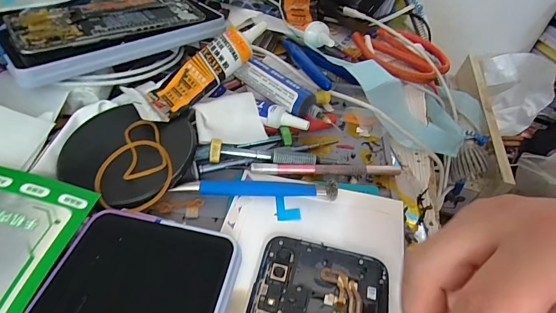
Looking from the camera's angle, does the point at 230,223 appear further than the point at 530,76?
No

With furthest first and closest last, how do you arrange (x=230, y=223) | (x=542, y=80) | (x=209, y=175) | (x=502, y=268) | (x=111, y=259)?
(x=542, y=80) → (x=209, y=175) → (x=230, y=223) → (x=111, y=259) → (x=502, y=268)

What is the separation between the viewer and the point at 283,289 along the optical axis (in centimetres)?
19.1

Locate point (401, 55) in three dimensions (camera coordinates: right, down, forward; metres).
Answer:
(0.147, -0.120, 0.398)

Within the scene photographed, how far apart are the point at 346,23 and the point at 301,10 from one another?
6.7 cm

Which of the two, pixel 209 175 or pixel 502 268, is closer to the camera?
pixel 502 268

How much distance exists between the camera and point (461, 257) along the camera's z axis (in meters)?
0.15

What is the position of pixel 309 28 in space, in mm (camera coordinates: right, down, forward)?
(35, -141, 365)

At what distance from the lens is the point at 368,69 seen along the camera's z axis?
1.049 ft

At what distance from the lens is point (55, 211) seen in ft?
0.66

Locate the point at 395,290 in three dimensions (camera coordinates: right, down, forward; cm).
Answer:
(7.0, 8.0, 20.2)

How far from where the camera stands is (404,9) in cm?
44.1

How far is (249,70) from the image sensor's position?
29.8cm

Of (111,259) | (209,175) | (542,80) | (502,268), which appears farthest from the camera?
(542,80)

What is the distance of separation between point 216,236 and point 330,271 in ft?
0.23

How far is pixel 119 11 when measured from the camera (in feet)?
1.04

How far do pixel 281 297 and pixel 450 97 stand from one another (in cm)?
31.9

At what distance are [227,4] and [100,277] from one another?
1.038ft

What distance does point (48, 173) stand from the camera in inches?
9.25

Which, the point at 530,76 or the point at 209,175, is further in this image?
the point at 530,76

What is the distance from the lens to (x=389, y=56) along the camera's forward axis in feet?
1.32

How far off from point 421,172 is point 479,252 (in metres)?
0.15

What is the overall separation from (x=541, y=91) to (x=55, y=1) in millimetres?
935
